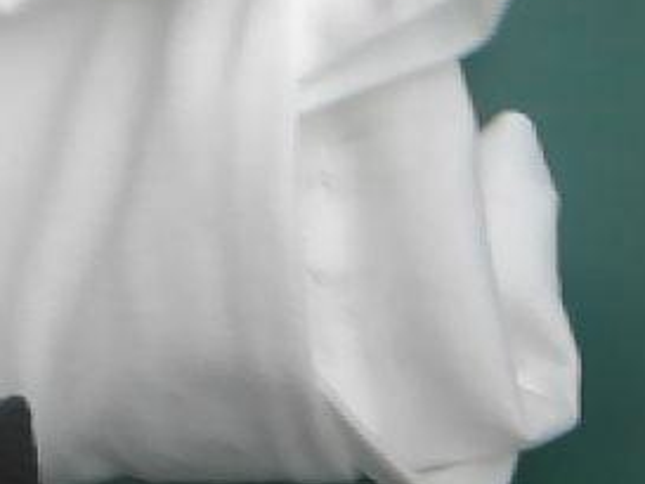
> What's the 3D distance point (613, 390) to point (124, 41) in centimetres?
10.9cm
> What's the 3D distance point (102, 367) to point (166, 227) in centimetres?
2.6cm
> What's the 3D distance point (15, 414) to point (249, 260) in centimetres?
6.6cm
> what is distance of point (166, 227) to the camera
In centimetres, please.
18.5cm
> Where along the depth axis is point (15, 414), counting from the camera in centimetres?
11.8cm
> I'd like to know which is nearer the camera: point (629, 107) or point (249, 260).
point (249, 260)
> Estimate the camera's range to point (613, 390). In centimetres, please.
21.7cm
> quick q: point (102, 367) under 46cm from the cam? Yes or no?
yes
